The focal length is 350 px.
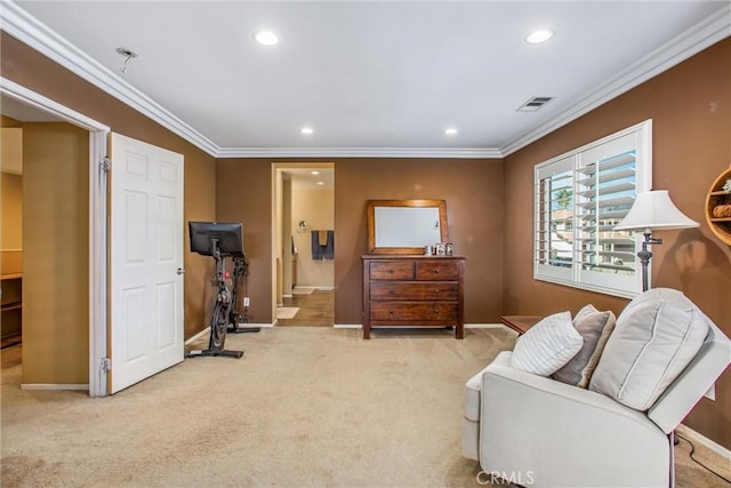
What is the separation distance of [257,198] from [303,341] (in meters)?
2.06

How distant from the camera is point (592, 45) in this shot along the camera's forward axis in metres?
2.20

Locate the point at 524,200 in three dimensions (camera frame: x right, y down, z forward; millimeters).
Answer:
(1963, -535, 4262)

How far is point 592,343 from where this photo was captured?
1.62 m

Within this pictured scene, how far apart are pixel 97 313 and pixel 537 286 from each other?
4.22 m

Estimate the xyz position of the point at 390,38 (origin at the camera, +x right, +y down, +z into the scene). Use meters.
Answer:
(0.15, -1.26, 2.13)

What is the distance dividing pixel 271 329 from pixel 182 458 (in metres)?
2.77

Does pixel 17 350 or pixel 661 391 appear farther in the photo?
pixel 17 350

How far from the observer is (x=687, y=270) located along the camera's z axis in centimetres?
217

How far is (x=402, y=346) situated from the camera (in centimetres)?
396

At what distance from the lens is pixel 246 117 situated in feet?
11.6

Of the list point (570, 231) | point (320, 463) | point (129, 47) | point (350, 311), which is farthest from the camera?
point (350, 311)

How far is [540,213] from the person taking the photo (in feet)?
12.7

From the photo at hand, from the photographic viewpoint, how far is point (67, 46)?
7.30 feet

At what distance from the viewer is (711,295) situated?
79.8 inches

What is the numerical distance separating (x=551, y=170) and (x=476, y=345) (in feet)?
6.84

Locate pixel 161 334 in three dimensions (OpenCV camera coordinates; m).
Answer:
(-1.87, 0.83, 3.18)

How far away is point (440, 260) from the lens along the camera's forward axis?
167 inches

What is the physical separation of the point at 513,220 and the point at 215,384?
3901 millimetres

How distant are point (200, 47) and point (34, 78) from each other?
39.4 inches

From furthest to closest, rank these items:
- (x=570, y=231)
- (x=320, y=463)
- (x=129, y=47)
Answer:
(x=570, y=231), (x=129, y=47), (x=320, y=463)

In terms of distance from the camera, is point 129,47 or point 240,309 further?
point 240,309

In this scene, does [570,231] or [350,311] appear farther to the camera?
[350,311]
